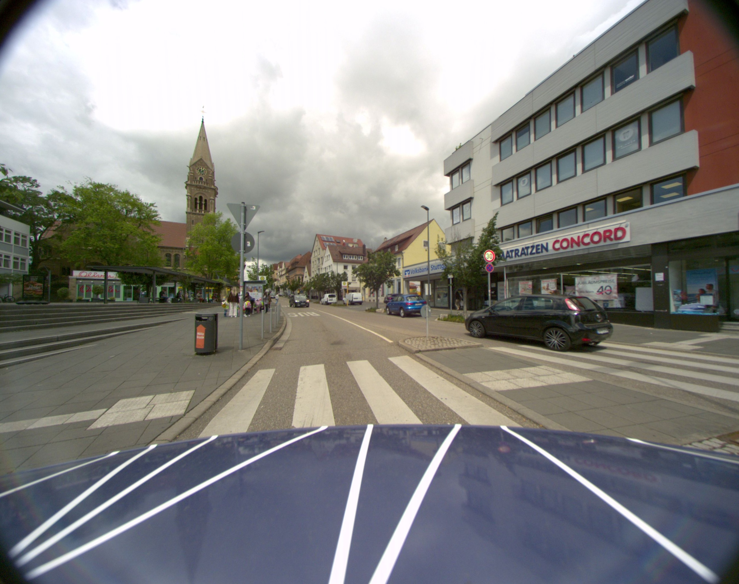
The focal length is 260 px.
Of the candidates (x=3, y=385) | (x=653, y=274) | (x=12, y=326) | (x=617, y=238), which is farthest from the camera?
(x=617, y=238)

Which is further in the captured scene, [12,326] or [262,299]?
[262,299]

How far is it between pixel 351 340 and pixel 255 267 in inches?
1085

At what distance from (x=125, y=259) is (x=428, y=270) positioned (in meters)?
50.3

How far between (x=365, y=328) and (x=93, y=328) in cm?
1068

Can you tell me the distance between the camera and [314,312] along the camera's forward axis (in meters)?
23.4

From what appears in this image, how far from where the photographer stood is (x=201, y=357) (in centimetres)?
616

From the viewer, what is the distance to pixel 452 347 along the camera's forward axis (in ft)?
24.2

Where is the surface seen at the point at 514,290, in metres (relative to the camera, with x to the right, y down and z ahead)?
(10.65, -0.34, 19.30)

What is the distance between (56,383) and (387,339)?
781cm

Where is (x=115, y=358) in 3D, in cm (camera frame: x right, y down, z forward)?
(-625, 155, 633)

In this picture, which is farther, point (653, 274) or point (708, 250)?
point (653, 274)

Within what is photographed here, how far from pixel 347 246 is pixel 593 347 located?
60283 millimetres

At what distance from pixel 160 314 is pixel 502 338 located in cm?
1823

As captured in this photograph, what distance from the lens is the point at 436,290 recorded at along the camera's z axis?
27.3 metres

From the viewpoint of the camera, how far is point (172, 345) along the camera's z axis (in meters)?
7.98

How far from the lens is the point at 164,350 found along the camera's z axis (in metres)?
7.34

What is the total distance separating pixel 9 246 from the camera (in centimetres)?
3399

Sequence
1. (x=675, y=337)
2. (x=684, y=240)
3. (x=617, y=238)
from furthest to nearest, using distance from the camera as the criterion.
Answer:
(x=617, y=238) → (x=684, y=240) → (x=675, y=337)

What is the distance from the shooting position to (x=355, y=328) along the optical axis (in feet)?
42.2

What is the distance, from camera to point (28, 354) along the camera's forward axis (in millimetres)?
5909

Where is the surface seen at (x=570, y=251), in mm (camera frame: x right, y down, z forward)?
(10159, -2198, 13178)

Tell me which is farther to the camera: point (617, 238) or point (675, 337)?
point (617, 238)
